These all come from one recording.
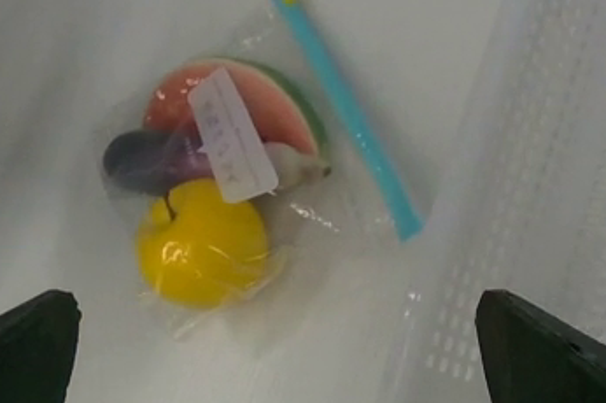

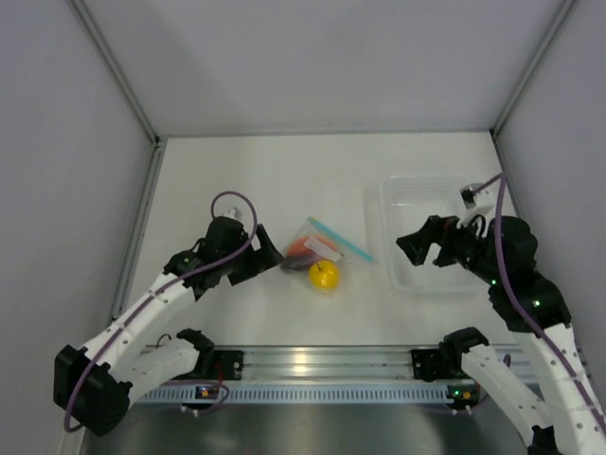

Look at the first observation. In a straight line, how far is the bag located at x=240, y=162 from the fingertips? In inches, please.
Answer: 11.2 inches
